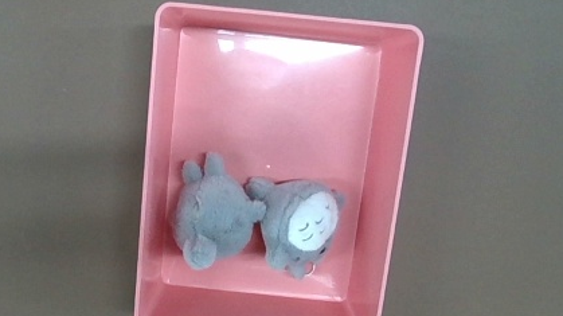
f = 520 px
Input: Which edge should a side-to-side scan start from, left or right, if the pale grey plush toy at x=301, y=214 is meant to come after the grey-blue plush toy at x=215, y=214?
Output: left
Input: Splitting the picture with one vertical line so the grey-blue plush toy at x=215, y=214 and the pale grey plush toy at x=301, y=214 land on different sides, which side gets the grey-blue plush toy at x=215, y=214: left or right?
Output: left
